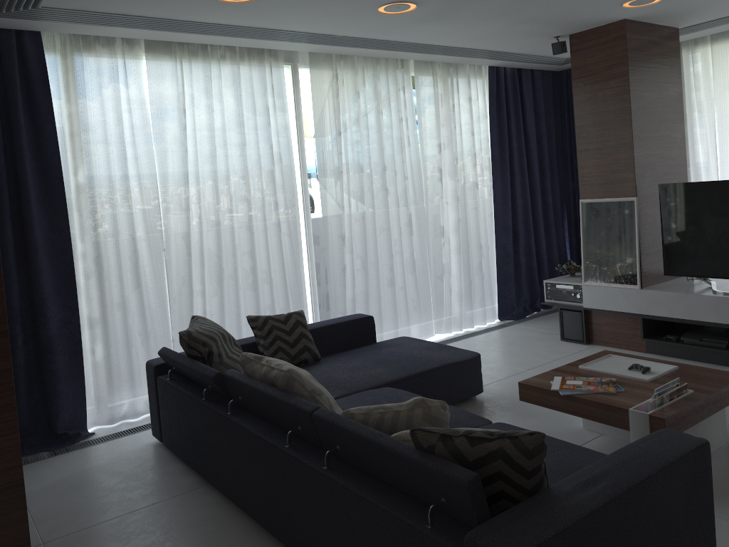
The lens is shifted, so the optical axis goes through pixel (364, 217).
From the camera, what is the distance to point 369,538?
6.60ft

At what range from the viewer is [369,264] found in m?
5.41

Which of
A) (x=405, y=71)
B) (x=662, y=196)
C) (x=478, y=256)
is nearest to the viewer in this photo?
(x=662, y=196)

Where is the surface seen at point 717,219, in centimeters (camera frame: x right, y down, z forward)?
(251, 2, 447)

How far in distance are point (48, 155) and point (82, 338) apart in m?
1.19

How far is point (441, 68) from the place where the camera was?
19.5ft

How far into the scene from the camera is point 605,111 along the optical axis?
493 cm

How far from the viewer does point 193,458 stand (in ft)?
10.8

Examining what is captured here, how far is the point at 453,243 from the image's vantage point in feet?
19.7

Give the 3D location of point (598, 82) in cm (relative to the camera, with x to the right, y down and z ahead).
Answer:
(184, -106, 496)

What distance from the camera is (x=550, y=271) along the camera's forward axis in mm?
6831

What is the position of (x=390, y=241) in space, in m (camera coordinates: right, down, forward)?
(0.23, 0.21, 5.47)

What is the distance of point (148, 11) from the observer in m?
3.64

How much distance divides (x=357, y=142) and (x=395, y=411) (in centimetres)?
330

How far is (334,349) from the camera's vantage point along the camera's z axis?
14.6 feet

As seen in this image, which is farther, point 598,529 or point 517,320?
point 517,320

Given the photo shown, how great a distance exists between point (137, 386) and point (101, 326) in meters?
0.49

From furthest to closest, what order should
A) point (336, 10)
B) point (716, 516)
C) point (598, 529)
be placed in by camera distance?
1. point (336, 10)
2. point (716, 516)
3. point (598, 529)

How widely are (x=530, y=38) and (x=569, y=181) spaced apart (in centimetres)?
223

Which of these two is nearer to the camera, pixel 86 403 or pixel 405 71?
pixel 86 403

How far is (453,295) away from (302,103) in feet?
7.54

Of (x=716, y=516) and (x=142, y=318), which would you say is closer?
(x=716, y=516)

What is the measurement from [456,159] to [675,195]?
1.96m
